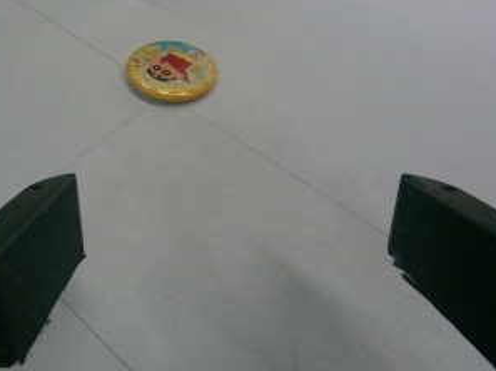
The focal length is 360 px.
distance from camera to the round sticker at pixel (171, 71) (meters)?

Roughly 0.173 m.

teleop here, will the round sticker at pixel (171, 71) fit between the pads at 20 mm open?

no

